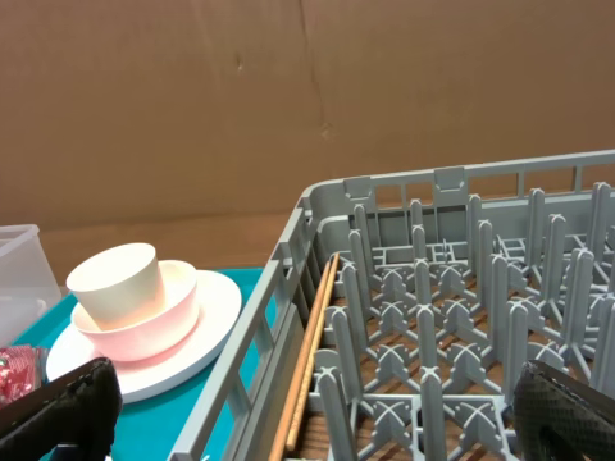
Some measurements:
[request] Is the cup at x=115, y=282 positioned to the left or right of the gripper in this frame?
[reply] left
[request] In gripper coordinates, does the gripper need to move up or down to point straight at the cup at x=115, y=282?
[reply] down
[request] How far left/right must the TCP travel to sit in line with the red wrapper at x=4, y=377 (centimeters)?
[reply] 28.5 cm left
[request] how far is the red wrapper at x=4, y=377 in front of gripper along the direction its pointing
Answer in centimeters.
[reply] ~21.1 cm
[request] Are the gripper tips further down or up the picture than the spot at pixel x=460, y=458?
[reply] up
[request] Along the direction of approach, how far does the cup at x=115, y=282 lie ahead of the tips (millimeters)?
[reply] ~228 mm
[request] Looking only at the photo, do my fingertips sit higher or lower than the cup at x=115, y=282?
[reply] lower
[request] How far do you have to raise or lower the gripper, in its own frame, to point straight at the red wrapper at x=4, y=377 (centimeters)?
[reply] 20.8 cm down
